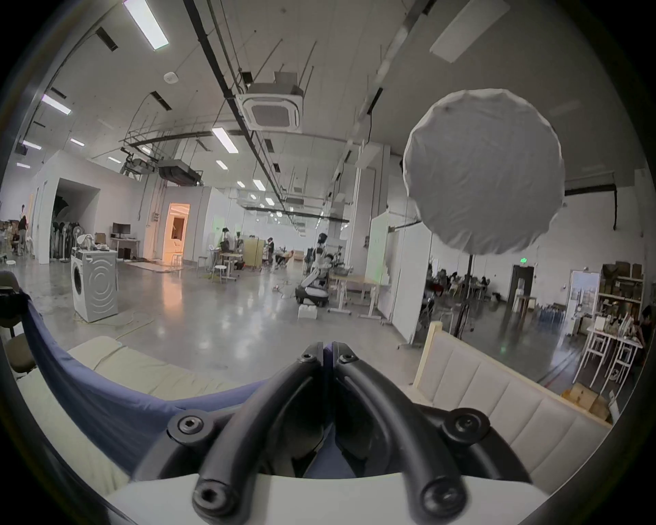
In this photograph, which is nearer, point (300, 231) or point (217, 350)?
point (217, 350)

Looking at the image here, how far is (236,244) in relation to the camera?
597.0 centimetres

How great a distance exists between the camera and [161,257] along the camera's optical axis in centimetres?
542.5

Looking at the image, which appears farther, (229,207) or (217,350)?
(229,207)

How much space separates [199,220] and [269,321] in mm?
5100

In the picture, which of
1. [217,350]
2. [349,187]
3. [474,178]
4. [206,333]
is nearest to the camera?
[474,178]

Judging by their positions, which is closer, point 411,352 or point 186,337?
point 186,337

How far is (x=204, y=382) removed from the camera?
675mm

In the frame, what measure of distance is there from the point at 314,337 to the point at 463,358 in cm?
221.9

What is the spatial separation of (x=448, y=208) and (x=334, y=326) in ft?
9.067

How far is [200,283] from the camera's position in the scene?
3.989 metres

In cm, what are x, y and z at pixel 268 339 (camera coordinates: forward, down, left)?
(226.9, 97.9, 76.6)

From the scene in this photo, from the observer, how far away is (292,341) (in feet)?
7.711

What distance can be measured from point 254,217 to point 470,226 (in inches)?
265.21

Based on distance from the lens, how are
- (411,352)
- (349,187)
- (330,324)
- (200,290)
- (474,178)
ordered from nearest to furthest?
(474,178), (411,352), (330,324), (200,290), (349,187)

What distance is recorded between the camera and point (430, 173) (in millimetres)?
691

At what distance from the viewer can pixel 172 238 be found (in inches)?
226.35

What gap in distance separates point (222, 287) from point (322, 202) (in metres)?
4.441

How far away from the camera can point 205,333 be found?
6.594 ft

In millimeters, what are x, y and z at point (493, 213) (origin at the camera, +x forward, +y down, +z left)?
(626, -213, -723)

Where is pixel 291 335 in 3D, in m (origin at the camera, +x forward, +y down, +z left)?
(2.531, 1.007, 0.506)

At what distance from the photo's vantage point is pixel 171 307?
93.47 inches

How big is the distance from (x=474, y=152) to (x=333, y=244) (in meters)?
3.725
